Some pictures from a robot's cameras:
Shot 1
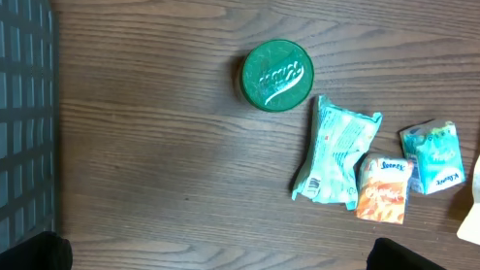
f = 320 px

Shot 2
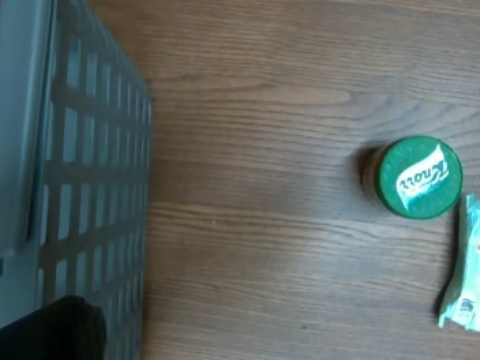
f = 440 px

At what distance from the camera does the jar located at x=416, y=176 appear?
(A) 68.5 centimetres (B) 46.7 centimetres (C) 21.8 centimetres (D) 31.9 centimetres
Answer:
D
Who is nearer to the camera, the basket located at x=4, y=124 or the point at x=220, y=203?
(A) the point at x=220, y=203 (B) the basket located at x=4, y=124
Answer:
B
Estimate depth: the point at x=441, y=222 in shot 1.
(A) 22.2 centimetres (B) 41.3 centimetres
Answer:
B
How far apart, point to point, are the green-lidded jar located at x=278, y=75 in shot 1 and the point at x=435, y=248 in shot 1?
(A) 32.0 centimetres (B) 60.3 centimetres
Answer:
A
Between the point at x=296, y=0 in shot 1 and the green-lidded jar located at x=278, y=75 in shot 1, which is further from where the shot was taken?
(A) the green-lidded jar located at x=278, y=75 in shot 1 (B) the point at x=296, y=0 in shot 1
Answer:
B
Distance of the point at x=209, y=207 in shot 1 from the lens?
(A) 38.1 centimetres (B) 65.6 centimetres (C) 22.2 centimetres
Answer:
A
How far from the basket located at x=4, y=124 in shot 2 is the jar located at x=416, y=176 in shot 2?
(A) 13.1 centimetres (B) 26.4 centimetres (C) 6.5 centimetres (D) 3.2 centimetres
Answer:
B
